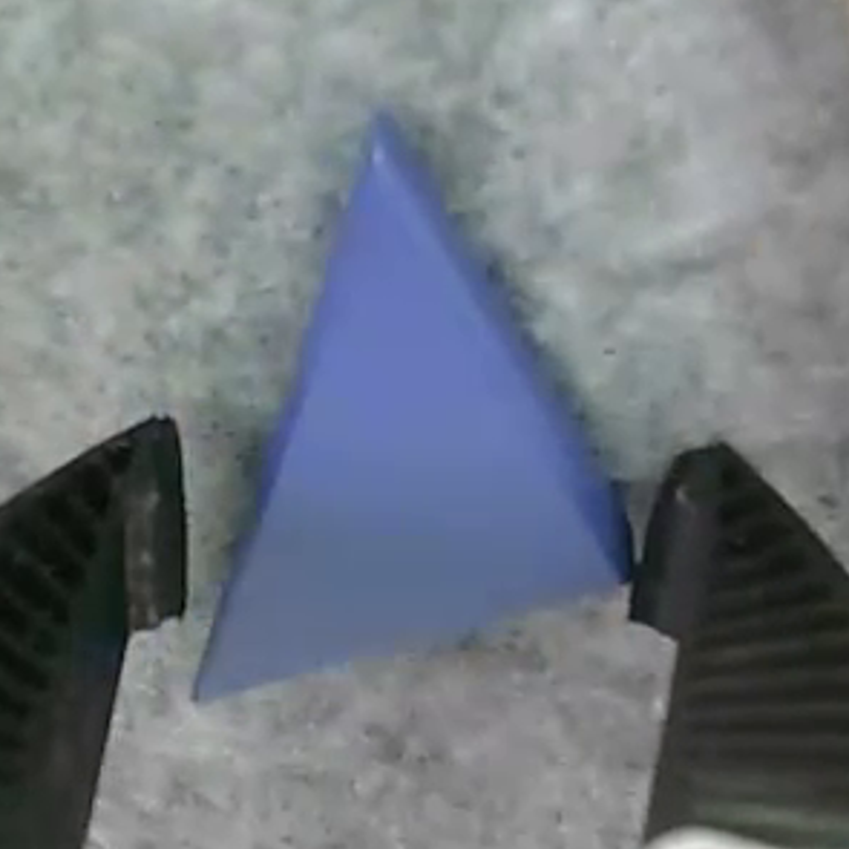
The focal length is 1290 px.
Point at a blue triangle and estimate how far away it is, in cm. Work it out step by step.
Location: (438, 502)
Opposite edges: (288, 407), (623, 512)
Apparent size = sqrt((623 - 288)^2 + (512 - 407)^2) = 351 px
Real size: about 3.2 cm
Depth = focal length * real size / apparent size = 1290 * 3.2 / 351 = 11.8 cm
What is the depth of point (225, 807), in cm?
15.2
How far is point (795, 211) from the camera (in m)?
0.103
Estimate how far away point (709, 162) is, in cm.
10.2
